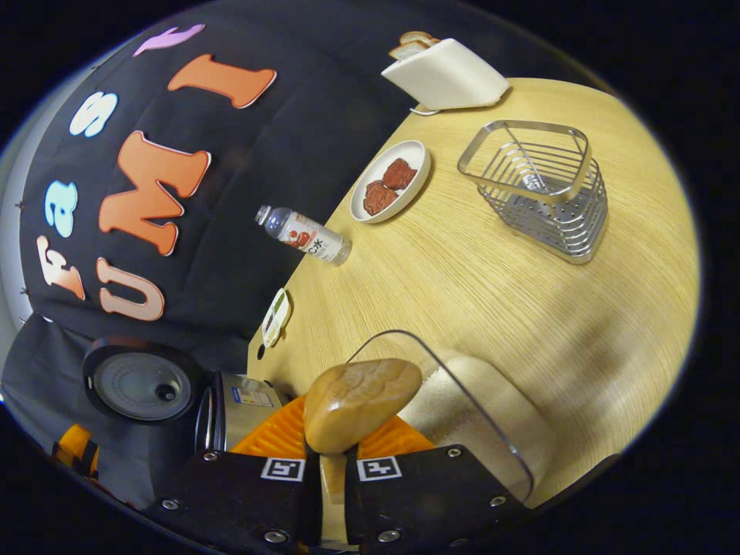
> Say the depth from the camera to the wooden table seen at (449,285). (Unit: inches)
10.5 inches
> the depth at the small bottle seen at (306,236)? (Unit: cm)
41.9 centimeters
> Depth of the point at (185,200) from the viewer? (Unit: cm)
50.1 centimeters
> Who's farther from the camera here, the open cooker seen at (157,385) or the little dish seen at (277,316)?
The little dish
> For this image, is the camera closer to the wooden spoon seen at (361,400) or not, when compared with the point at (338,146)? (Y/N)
Y
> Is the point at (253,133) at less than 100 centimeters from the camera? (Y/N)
Y
